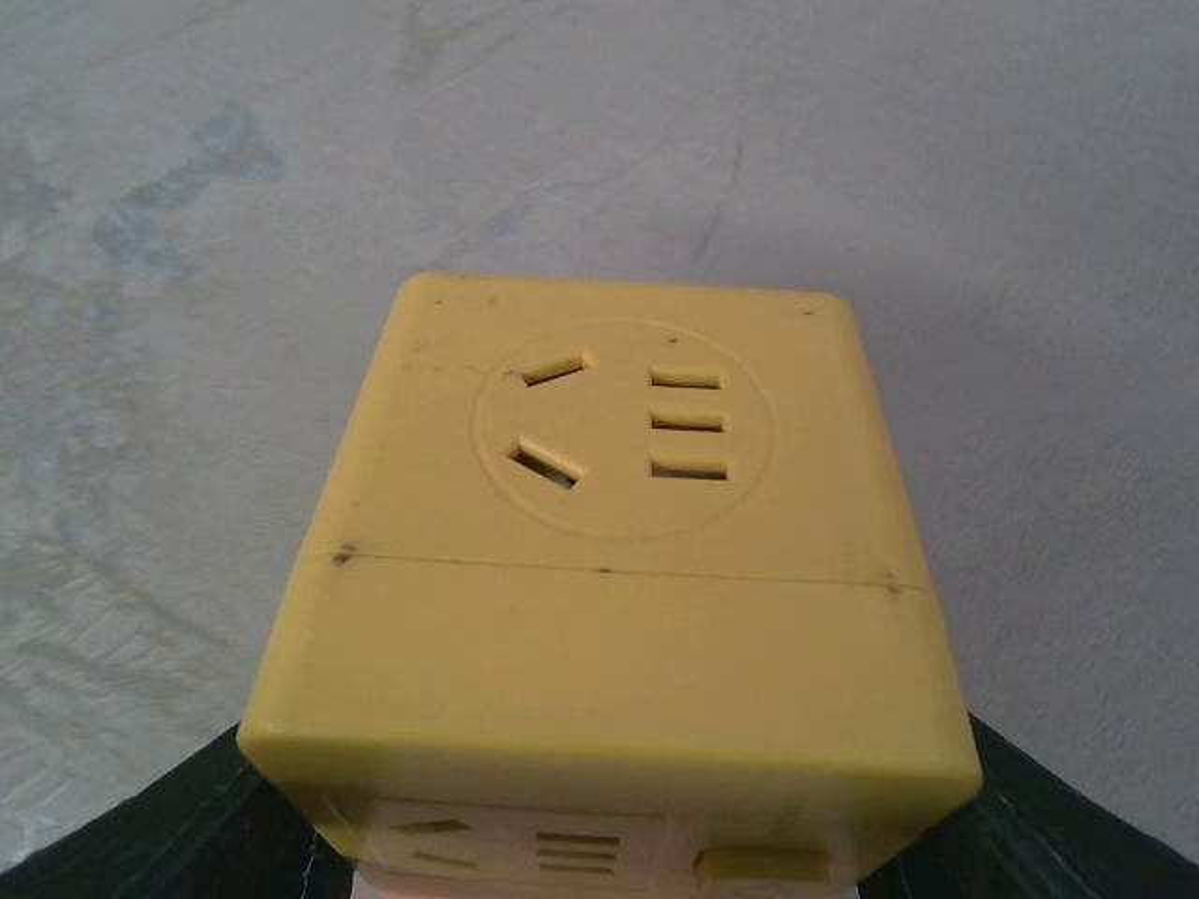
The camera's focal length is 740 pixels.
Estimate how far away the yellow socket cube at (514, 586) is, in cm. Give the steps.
True span: about 5.5 cm
Endpoints: (289, 586), (932, 586)
Span in the image = 932 - 289 = 643 px
Depth = focal length * true span / span in the image = 740 * 5.5 / 643 = 6.3 cm
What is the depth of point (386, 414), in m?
0.07
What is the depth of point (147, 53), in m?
0.22
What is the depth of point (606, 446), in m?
0.07
